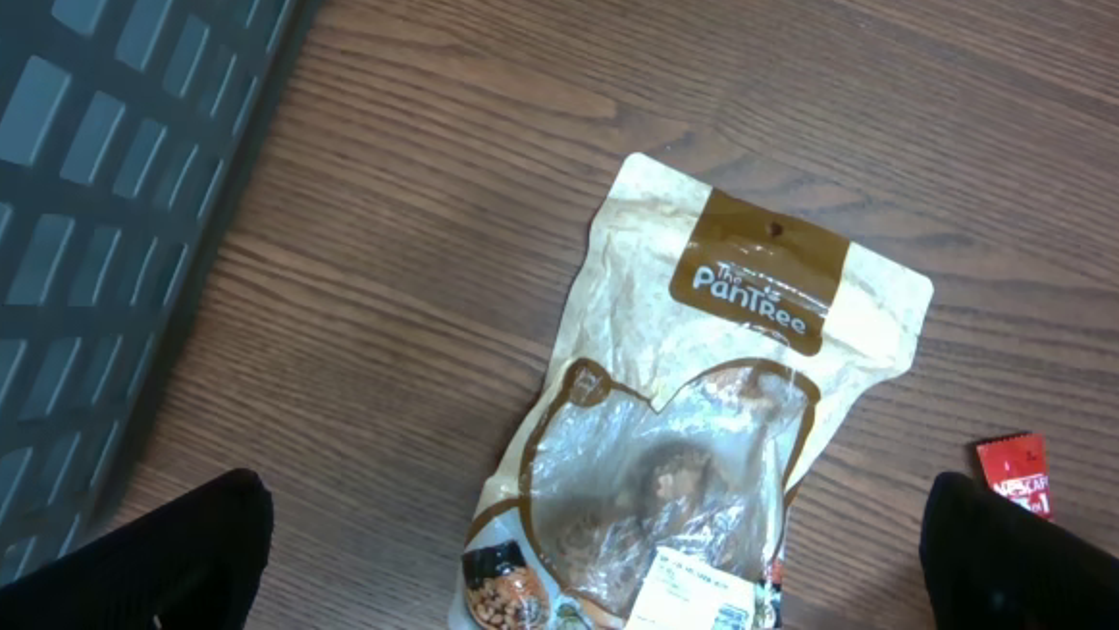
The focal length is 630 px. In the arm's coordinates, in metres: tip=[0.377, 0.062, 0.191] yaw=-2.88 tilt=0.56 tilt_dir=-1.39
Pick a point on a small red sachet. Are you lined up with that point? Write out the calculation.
Small red sachet: at (1014, 457)
Going straight down, the gripper lands at: (563, 403)
Error right in the image ≈ 0.215 m
Error up in the image ≈ -0.025 m
Image right, in the arm's axes = (cos(yaw), sin(yaw)) = (cos(-2.88), sin(-2.88)) = (-0.966, -0.259)
Image up, in the arm's axes = (-sin(yaw), cos(yaw)) = (0.259, -0.966)
Move = error right × image right + error up × image up = 0.215 × (-0.966, -0.259) + (-0.025) × (0.259, -0.966) = (-0.214, -0.032) m
Goal = tip + move = (0.377, 0.062) + (-0.214, -0.032) = (0.163, 0.030) m
Distance to move = √((-0.214)² + (-0.032)²) = 0.216 m
Lined up (within 0.02 m)? 0.216 ≥ 0.02, so no
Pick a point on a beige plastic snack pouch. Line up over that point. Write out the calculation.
Beige plastic snack pouch: at (738, 318)
Going straight down, the gripper lands at: (563, 403)
Error right in the image ≈ 0.073 m
Error up in the image ≈ 0.037 m
Image right, in the arm's axes = (cos(yaw), sin(yaw)) = (cos(-2.88), sin(-2.88)) = (-0.966, -0.259)
Image up, in the arm's axes = (-sin(yaw), cos(yaw)) = (0.259, -0.966)
Move = error right × image right + error up × image up = 0.073 × (-0.966, -0.259) + 0.037 × (0.259, -0.966) = (-0.061, -0.055) m
Goal = tip + move = (0.377, 0.062) + (-0.061, -0.055) = (0.316, 0.007) m
Distance to move = √((-0.061)² + (-0.055)²) = 0.082 m
Lined up before moving (within 0.02 m)? 0.082 ≥ 0.02, so no
